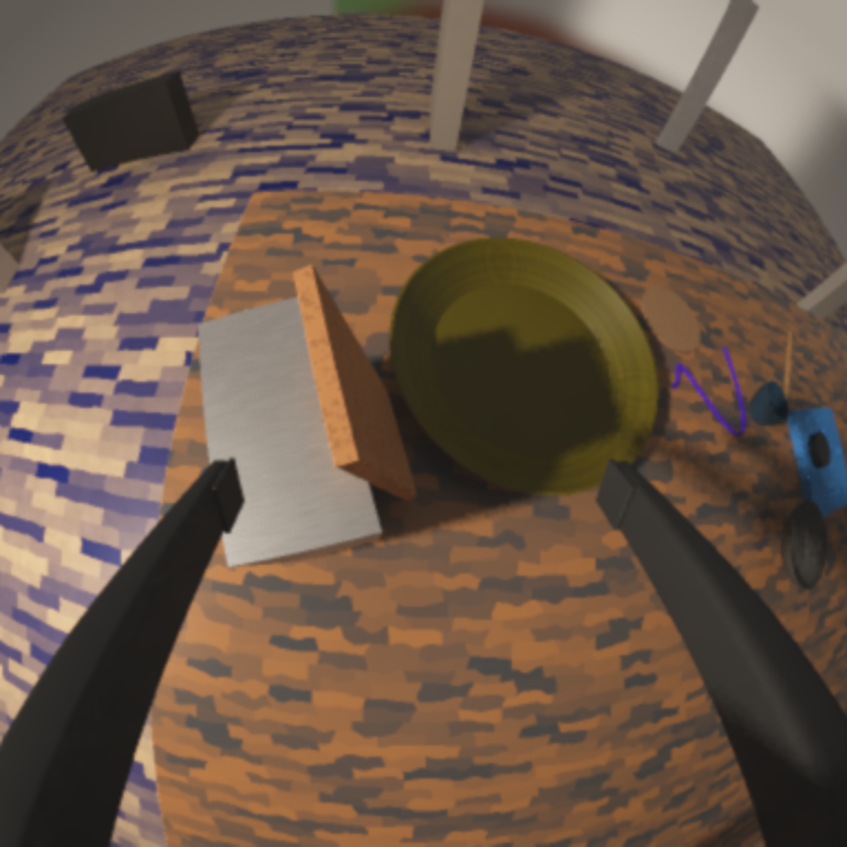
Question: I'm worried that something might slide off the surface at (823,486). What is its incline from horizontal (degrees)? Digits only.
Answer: 0

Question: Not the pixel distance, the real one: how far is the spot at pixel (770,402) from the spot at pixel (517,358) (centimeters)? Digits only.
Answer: 35.0

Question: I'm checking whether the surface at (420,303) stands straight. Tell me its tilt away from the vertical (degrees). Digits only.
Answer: 50

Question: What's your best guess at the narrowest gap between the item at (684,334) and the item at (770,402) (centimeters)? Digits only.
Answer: 9.5

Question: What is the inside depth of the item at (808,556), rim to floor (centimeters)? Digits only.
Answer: 2.6

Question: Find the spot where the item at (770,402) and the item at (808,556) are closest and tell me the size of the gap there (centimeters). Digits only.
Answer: 9.4

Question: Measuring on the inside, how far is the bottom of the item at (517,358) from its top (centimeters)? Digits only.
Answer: 2.9

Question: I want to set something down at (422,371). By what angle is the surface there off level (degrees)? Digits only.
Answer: 38

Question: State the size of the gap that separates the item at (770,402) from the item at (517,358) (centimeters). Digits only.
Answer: 17.5

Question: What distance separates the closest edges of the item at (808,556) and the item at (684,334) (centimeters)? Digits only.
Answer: 22.1

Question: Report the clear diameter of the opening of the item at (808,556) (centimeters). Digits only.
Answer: 10.3

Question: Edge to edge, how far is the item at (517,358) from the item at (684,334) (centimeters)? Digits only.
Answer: 5.5

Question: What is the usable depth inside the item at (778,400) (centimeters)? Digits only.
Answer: 3.7

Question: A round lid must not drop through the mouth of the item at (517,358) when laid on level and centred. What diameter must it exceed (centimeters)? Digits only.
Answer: 24.0

